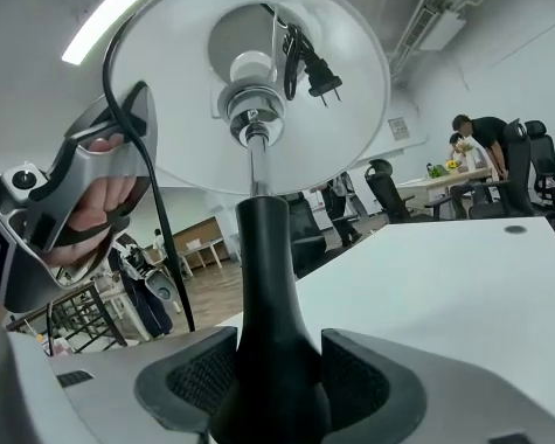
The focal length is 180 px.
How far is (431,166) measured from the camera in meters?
1.992

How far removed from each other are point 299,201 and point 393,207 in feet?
2.726

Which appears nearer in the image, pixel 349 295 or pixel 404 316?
pixel 404 316

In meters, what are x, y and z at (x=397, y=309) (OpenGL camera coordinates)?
(0.207, -0.143, -0.245)

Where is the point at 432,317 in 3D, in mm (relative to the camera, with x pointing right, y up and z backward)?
(236, -135, -191)

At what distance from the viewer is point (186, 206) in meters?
4.954

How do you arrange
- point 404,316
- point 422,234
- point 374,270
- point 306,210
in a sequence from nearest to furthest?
point 404,316
point 374,270
point 422,234
point 306,210

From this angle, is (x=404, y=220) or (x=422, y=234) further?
(x=404, y=220)

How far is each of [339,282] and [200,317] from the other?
2.438 metres

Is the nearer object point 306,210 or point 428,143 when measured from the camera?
point 306,210

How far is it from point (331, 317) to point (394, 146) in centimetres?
480.3

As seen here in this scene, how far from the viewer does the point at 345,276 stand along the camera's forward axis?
44.1 centimetres

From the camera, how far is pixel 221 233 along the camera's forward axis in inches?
198.97

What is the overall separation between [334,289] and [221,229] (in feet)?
16.266

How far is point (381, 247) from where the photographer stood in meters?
0.541

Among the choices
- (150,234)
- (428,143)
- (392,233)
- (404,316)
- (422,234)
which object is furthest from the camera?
(150,234)

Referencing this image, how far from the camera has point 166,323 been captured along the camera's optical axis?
1.913 metres

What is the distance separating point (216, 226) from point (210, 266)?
125.4cm

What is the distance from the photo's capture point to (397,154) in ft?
12.227

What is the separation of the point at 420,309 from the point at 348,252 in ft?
1.269

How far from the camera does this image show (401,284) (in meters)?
0.306

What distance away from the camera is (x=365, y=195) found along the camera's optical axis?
410.6 cm

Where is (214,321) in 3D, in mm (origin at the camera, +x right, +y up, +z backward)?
(-791, -1220, -1909)
